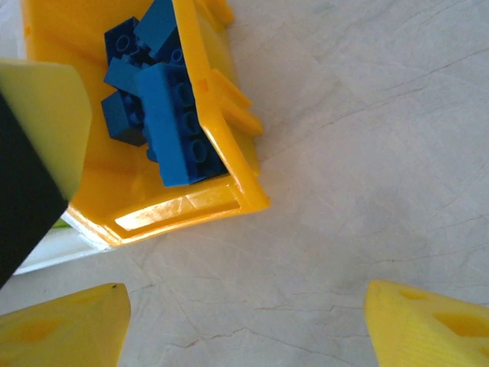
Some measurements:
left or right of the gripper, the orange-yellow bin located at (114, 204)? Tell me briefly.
Looks like left.
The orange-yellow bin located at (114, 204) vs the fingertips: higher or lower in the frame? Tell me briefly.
The orange-yellow bin located at (114, 204) is higher in the frame.
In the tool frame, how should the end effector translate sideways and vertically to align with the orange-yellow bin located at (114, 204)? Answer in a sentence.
Go 9.3 cm left and 3.6 cm down.
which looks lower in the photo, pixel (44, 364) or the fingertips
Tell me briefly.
In the photo, pixel (44, 364) appears lower than the fingertips.
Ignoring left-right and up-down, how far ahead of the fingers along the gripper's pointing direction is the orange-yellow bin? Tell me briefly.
12.0 cm.
